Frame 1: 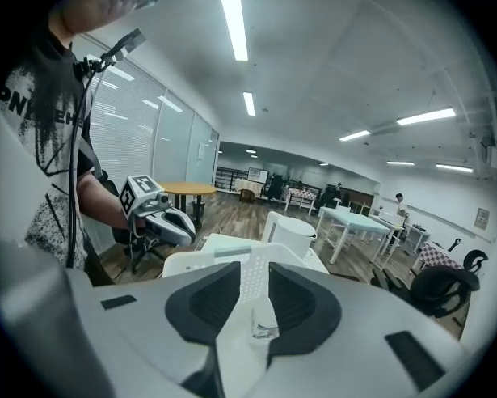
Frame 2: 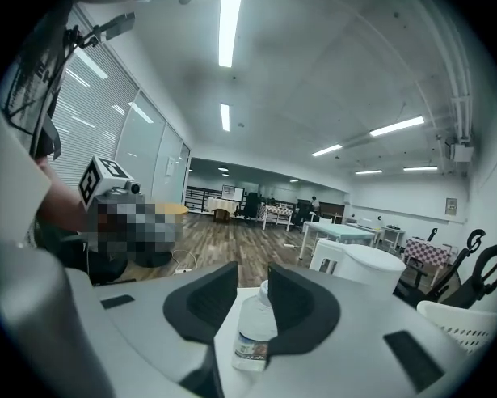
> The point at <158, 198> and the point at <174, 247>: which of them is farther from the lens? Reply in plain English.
My answer is the point at <158, 198>.
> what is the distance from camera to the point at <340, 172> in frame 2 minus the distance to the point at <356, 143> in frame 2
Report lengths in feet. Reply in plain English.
It's 7.0 ft deeper.
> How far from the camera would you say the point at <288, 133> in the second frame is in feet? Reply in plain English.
Around 13.3 ft.
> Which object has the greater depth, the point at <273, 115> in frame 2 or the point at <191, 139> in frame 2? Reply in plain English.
It would be the point at <191, 139> in frame 2.
